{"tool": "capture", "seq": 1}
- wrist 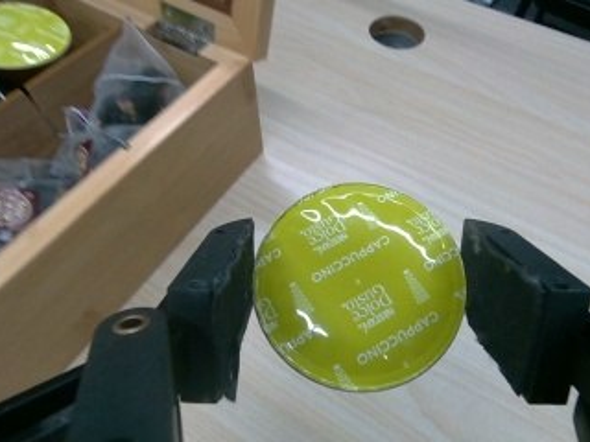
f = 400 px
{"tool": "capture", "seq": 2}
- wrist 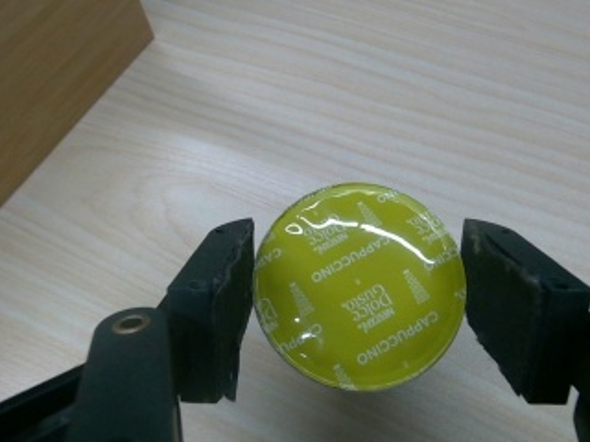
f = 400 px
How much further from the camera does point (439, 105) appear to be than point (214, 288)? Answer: approximately 0.124 m
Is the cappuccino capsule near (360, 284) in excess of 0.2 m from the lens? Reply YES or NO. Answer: NO
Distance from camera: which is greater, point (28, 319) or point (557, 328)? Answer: point (28, 319)
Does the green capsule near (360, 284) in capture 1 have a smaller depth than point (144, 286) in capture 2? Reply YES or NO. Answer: YES
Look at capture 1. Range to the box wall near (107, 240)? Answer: approximately 0.188 m
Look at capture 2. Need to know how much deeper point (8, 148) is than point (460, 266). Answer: approximately 0.081 m
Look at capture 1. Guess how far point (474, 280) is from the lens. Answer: approximately 0.088 m
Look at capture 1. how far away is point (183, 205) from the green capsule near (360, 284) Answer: approximately 0.165 m
